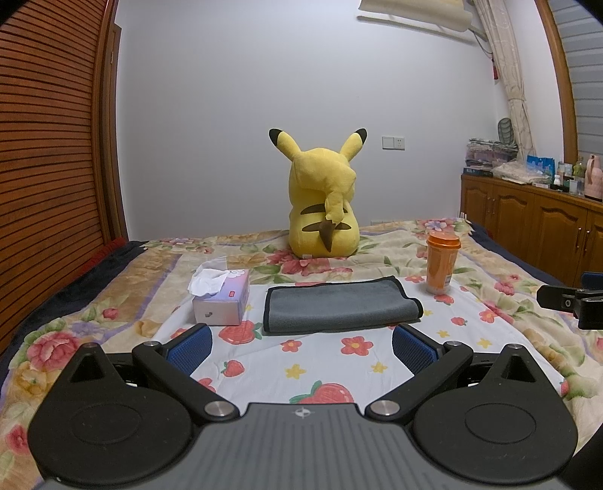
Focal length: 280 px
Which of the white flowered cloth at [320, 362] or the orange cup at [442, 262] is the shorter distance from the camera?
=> The white flowered cloth
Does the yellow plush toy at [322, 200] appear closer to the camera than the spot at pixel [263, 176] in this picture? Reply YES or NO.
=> YES
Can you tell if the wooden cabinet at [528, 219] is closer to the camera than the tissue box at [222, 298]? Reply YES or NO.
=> NO
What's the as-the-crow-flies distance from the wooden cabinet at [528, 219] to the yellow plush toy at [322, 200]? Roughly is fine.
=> 1.29 m
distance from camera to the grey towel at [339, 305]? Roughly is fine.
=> 0.55 m
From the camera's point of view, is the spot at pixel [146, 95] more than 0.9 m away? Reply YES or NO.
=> YES
